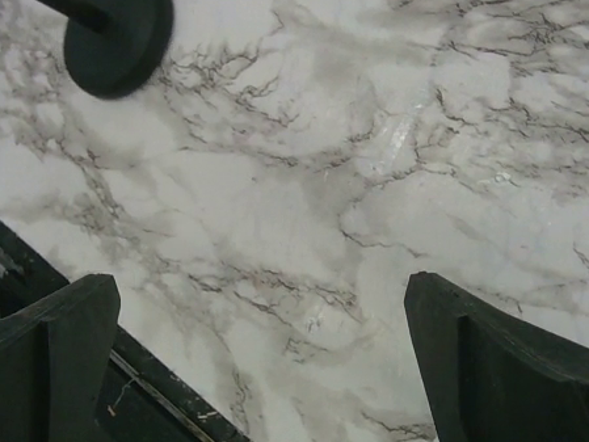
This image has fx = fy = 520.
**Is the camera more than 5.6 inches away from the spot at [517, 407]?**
no

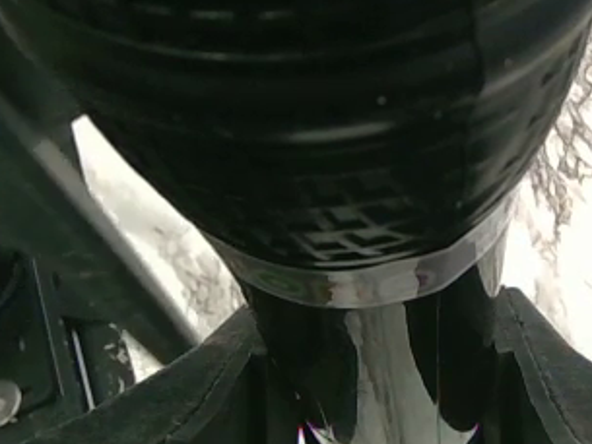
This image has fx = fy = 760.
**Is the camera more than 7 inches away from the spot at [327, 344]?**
no

